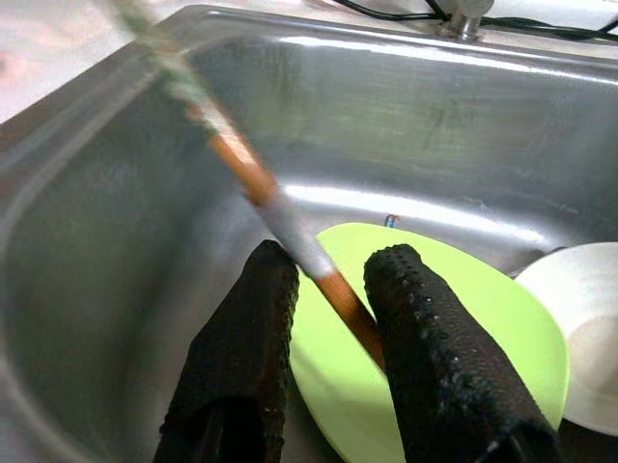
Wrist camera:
Locate the brown-and-silver stick with one point. Don't guess: give unknown if it isn't shown.
(261, 198)
Estimate how far from the lens the thin brown stick @ (246, 174) is. [cm] Leave out the unit. Don't guess: give unknown if it isn't shown.
8.7
Depth of the green plate @ (519, 343) from the viewer (cm)? Leave out the unit. Don't guess: give unknown if it isn't shown.
30.2
Looking at this photo, is point (261, 40) or point (250, 276) farther from where the picture was taken?
point (261, 40)
Measure point (395, 286) to point (348, 178), straight line. [cm] Leave out the unit.
34.2
